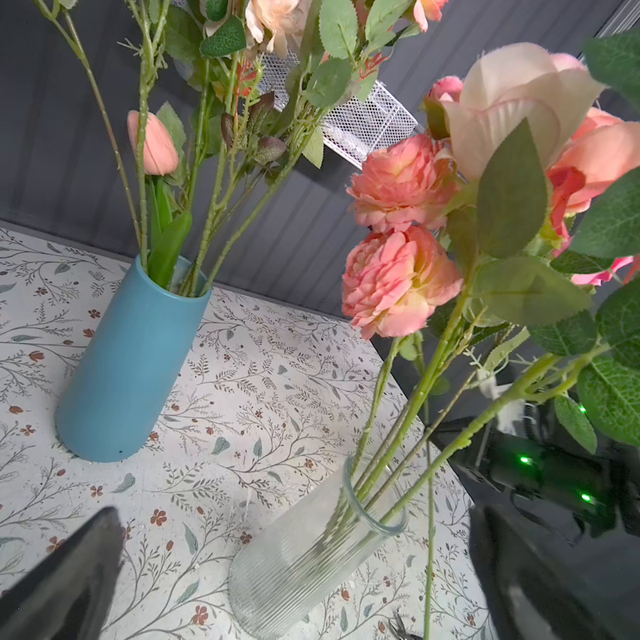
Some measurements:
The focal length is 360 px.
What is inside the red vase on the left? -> The vase on the left is blue, not red; it holds flowers.
So how far away from us is the flowers at (396, 278) in this picture? Tell me briefly. -> 21.3 cm from the camera.
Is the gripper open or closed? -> It's open.
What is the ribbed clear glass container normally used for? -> It's normally used as a vase to hold flowers in water.
